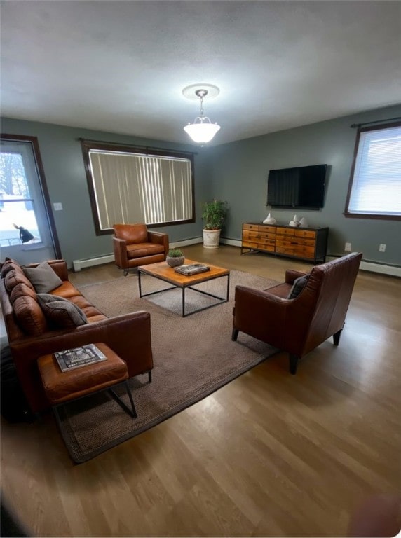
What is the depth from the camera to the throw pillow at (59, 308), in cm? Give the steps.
Edges: (37, 294), (87, 323)
True size across the line of sight ≈ 35.9 cm
Size in the image = √((87 − 37)² + (323 − 294)²) = 58 px
Focal length ≈ 250 px
Depth = focal length × true size / size in the image = 250 × 35.9 / 58 = 154.7 cm
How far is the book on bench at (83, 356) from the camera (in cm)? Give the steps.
Edges: (56, 363), (101, 351)
True size across the line of sight ≈ 26.1 cm
Size in the image = √((101 − 56)² + (363 − 351)²) = 47 px
Depth = focal length × true size / size in the image = 250 × 26.1 / 47 = 138.8 cm
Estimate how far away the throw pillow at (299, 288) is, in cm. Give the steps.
Edges: (305, 274), (290, 299)
True size across the line of sight ≈ 21.8 cm
Size in the image = √((305 − 290)² + (299 − 274)²) = 29 px
Depth = focal length × true size / size in the image = 250 × 21.8 / 29 = 187.9 cm
